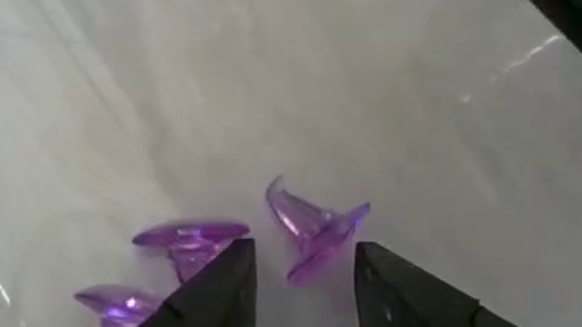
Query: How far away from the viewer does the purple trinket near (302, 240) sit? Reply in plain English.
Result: The depth is 11.2 cm.
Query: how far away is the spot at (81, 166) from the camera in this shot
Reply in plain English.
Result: Approximately 11.0 cm.
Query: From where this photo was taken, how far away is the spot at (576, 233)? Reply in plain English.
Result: 12.6 cm or so.
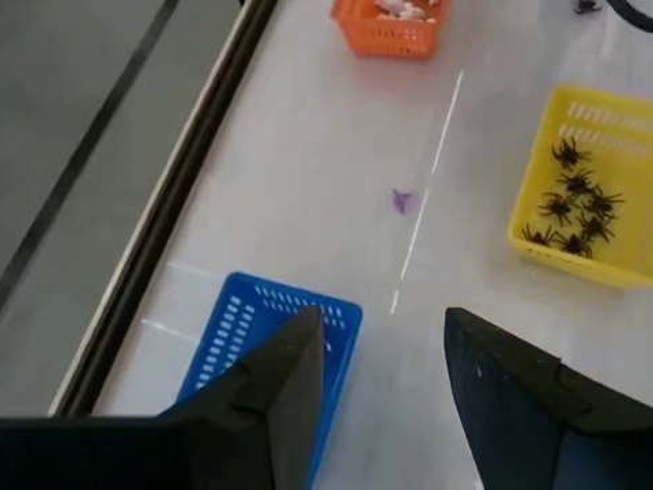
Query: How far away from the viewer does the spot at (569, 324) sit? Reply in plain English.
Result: The depth is 34.1 cm.
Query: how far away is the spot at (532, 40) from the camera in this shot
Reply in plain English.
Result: Approximately 44.9 cm.
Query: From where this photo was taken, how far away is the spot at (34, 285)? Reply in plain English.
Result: 149.2 cm or so.
